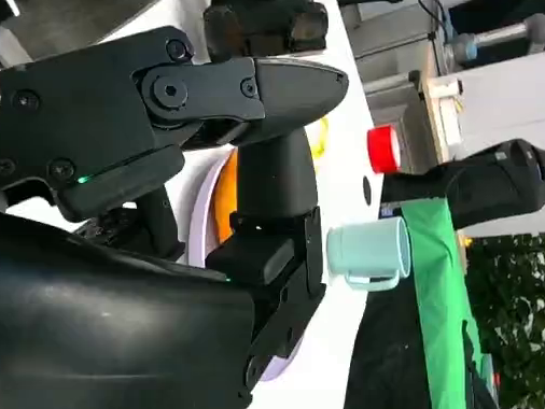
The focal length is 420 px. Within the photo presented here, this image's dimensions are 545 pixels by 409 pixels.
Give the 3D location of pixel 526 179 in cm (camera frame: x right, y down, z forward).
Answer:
(77.2, -7.8, 130.1)

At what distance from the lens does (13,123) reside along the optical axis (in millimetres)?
62

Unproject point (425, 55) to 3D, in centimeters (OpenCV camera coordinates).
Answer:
(63.4, -61.9, 175.6)

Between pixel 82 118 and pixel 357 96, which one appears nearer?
pixel 82 118

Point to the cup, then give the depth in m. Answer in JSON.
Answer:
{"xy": [368, 253], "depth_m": 0.544}

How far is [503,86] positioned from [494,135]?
234mm

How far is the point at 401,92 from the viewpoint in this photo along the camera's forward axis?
5.748 ft

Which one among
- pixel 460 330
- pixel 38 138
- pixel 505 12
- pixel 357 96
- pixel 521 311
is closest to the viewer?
pixel 38 138

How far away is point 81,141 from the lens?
67 millimetres

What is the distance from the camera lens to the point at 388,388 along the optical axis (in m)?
0.872

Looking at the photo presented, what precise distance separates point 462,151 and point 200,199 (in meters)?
2.061

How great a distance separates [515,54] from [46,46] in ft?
6.705

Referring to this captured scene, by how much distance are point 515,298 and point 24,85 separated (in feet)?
14.331

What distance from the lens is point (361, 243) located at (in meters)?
0.551

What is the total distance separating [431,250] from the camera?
1102 millimetres

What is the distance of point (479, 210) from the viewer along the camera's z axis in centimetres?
138.6

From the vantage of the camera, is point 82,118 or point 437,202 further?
point 437,202

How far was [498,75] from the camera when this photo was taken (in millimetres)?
1844
